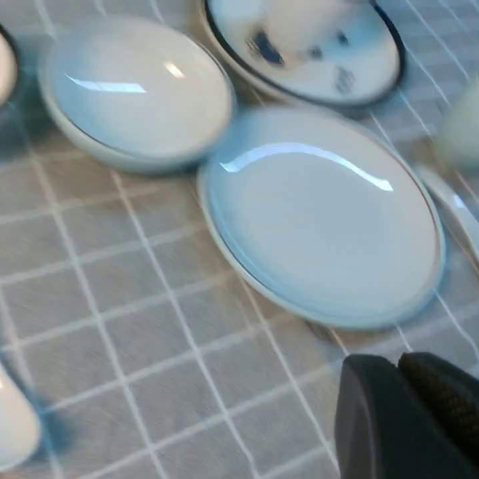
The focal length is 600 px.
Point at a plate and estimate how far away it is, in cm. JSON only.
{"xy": [322, 217], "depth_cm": 42.4}
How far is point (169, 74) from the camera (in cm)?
43.6
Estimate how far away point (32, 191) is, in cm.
37.6
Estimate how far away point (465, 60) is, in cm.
59.5
